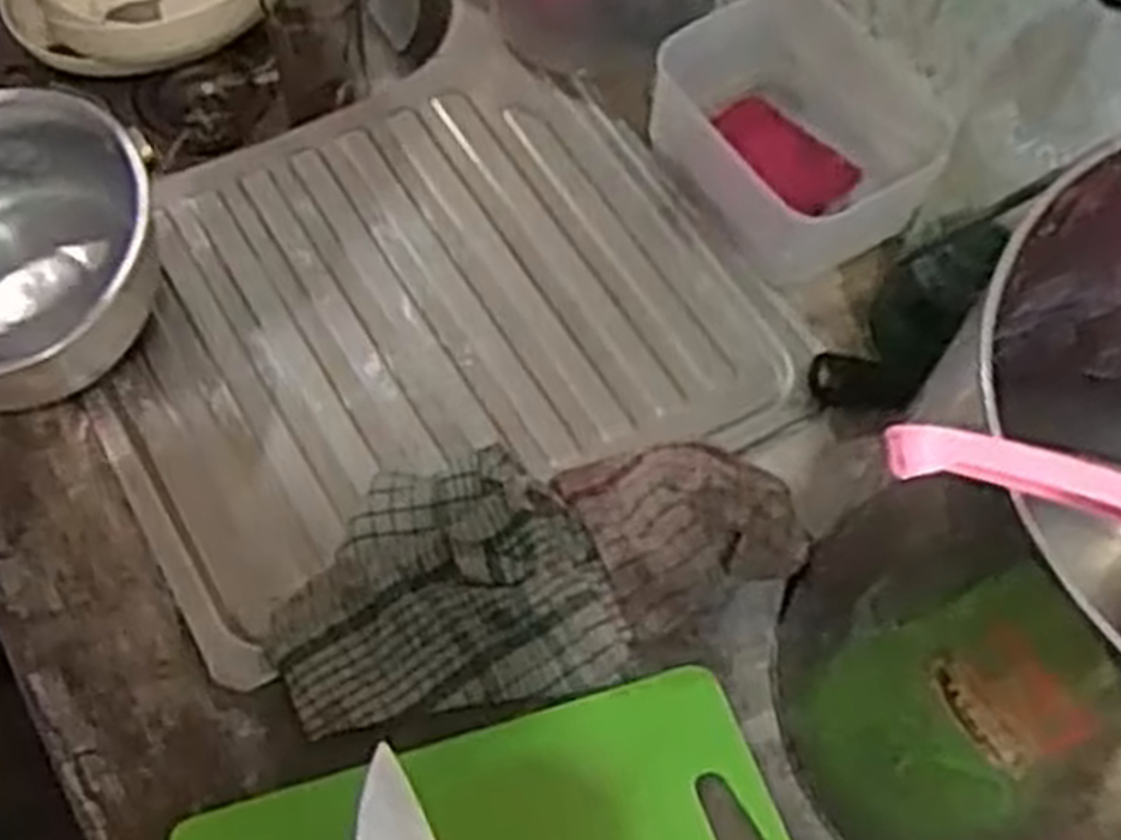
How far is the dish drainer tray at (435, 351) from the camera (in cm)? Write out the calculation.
Opposite edges: (131, 513), (713, 231)
Real span: about 39.2 cm
Span in the image = sqrt((713 - 131)^2 + (513 - 231)^2) = 647 px
Focal length: about 1290 px
Distance from the camera = focal length * real span / span in the image = 1290 * 39.2 / 647 = 78.2 cm
